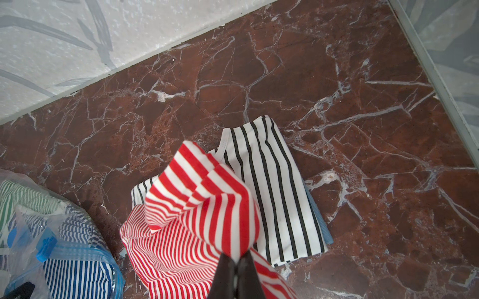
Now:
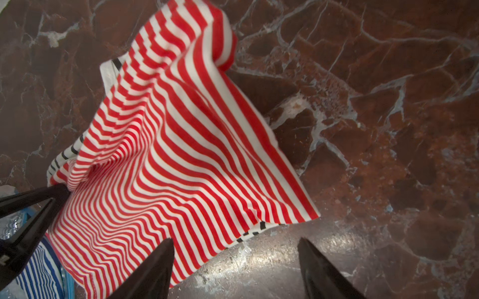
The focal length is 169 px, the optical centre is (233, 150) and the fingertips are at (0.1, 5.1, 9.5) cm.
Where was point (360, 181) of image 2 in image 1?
[369, 231]
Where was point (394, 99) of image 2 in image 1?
[387, 184]
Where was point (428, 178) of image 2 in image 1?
[408, 235]
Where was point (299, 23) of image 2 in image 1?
[334, 131]
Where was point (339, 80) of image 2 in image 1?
[356, 167]
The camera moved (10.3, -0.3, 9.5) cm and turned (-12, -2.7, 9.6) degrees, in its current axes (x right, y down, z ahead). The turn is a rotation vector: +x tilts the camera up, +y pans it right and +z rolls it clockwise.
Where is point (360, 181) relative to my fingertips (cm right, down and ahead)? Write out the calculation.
Match in image 1: (369, 231)
Lens distortion: small
With the camera's turn undone = (369, 231) rotated by (12, 2.7, -9.6) degrees = (382, 170)
Disparity in x = 382 - 360 = 22 px
Pixels from centre = 382 - 233 = 149 px
Depth = (focal length * move right - pixels from centre * move ahead) / disparity = (169 * 10.3 - 149 * 9.5) / 22 = (1740.7 - 1415.5) / 22 = 325.2 / 22 = 14.8 cm
Right of the camera ≈ 11.2 cm
Down from the camera ≈ 2.6 cm
From the fingertips = (right, down, depth) - fingertips = (11.2, 2.6, 14.8) - (0.1, 5.1, 9.5) = (11.1, -2.5, 5.3) cm
Would closing now pinch that exact spot? no
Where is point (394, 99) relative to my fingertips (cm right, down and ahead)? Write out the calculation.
Match in image 1: (387, 184)
Lens distortion: small, but non-square pixels can throw off triangulation
Estimated depth ≈ 13.6 cm
Right of the camera ≈ 13.0 cm
Down from the camera ≈ -3.8 cm
From the fingertips = (right, down, depth) - fingertips = (13.0, -3.8, 13.6) - (0.1, 5.1, 9.5) = (12.9, -8.9, 4.1) cm
Would closing now pinch that exact spot? no
